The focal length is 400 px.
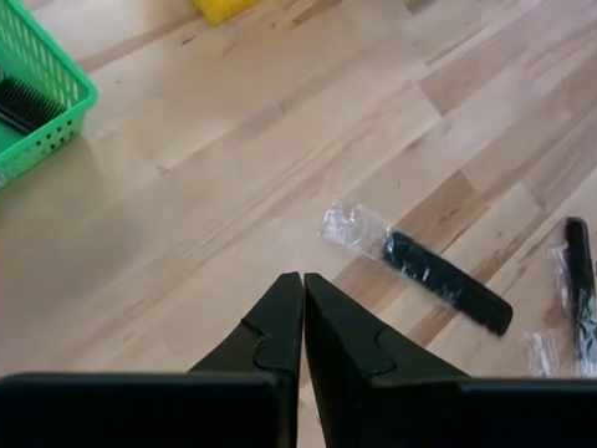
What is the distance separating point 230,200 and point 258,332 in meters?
0.227

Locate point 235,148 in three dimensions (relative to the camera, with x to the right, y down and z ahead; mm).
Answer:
(-48, -56, 300)

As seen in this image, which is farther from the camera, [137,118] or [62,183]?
[137,118]

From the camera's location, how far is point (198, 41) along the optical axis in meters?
0.306

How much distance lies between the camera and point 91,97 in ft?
0.711

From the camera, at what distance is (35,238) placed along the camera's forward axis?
0.242 m

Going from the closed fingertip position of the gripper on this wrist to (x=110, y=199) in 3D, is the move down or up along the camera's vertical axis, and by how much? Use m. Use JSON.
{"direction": "up", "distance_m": 0.036}

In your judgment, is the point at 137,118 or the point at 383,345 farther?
the point at 137,118

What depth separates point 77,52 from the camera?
0.273m

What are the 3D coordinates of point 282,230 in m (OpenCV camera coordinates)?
(-0.012, 0.005, 0.300)

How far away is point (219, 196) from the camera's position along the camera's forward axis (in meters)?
0.288

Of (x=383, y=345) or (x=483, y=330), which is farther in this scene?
(x=483, y=330)

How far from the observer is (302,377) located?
0.284m

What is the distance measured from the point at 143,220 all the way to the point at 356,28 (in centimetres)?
24.8

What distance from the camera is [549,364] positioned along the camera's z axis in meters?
0.356

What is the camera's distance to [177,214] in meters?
0.276

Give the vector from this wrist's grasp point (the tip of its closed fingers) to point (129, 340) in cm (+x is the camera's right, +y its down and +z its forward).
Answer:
(-10.9, 5.5, 14.0)

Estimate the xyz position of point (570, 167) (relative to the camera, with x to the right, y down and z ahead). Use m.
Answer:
(0.263, -0.055, 0.413)

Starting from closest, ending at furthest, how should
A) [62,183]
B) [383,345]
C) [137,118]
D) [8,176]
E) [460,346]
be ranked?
1. [383,345]
2. [8,176]
3. [62,183]
4. [137,118]
5. [460,346]

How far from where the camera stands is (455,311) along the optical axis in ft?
1.102

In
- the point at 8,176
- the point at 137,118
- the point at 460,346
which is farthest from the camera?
the point at 460,346

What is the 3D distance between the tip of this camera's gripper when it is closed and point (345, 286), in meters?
0.203

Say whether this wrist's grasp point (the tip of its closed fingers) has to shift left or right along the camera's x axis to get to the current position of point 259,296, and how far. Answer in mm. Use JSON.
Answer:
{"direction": "left", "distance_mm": 29}

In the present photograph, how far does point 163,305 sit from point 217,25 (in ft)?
0.718

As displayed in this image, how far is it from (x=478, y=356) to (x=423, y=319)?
0.188ft

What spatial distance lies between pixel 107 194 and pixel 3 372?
0.407 ft

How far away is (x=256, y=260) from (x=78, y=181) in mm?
133
